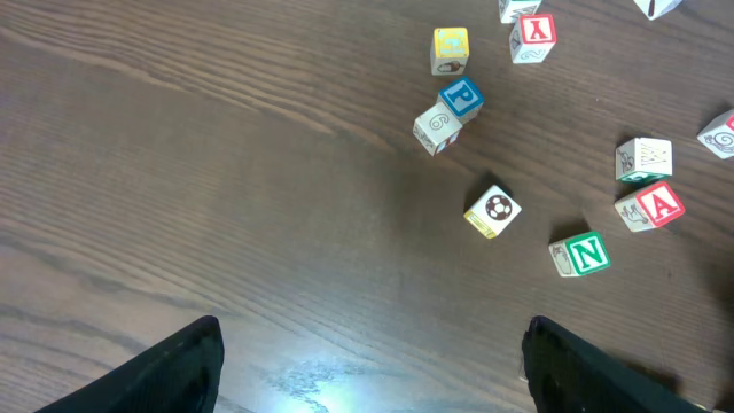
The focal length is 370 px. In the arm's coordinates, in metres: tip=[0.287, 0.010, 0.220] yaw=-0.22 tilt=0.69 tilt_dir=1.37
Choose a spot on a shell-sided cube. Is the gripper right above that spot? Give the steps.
Shell-sided cube: at (450, 45)
Going straight down, the gripper lands at: (371, 308)
Offset right in the image ~ 0.069 m
Offset up in the image ~ 0.229 m
Image right, in the arm's axes = (cos(yaw), sin(yaw)) = (cos(-0.22), sin(-0.22)) = (0.976, -0.218)
Image up, in the arm's axes = (-sin(yaw), cos(yaw)) = (0.218, 0.976)
Move = offset right * image right + offset up * image up = 0.069 * (0.976, -0.218) + 0.229 * (0.218, 0.976) = (0.117, 0.208) m
Target = tip + move = (0.287, 0.010) + (0.117, 0.208) = (0.404, 0.218) m
Distance to move = sqrt(0.117**2 + 0.208**2) = 0.239 m
Lined up (within 0.02 m)? 0.239 >= 0.02, so no
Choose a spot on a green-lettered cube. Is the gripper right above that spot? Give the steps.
Green-lettered cube: at (579, 254)
Going straight down, the gripper lands at: (371, 308)
Offset right in the image ~ 0.163 m
Offset up in the image ~ 0.044 m
Image right, in the arm's axes = (cos(yaw), sin(yaw)) = (cos(-0.22), sin(-0.22)) = (0.976, -0.218)
Image up, in the arm's axes = (-sin(yaw), cos(yaw)) = (0.218, 0.976)
Move = offset right * image right + offset up * image up = 0.163 * (0.976, -0.218) + 0.044 * (0.218, 0.976) = (0.169, 0.007) m
Target = tip + move = (0.287, 0.010) + (0.169, 0.007) = (0.456, 0.017) m
Distance to move = sqrt(0.169**2 + 0.007**2) = 0.169 m
Lined up (within 0.02 m)? 0.169 >= 0.02, so no
